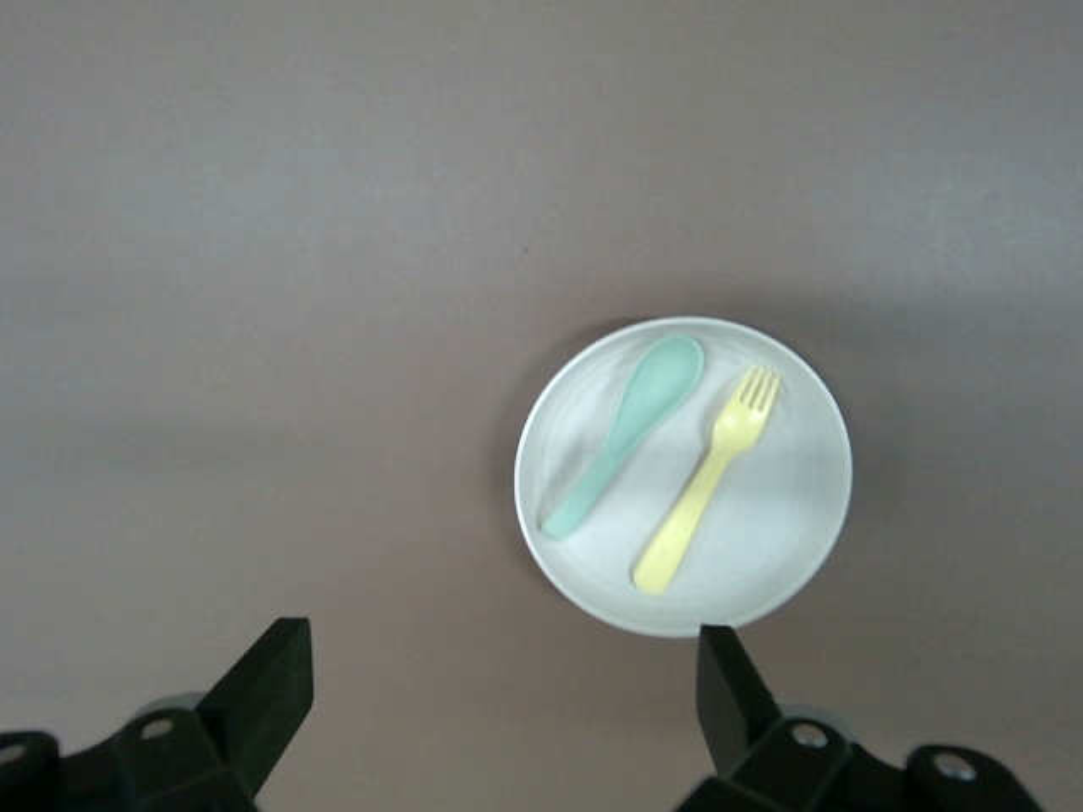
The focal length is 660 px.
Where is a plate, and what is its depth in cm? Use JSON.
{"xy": [775, 515], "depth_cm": 41.5}
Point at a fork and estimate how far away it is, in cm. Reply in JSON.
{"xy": [738, 423], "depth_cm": 38.9}
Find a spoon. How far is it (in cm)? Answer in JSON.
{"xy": [667, 373], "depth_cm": 38.4}
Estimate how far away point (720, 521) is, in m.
0.418
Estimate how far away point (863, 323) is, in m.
0.390
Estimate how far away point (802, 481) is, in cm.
40.7
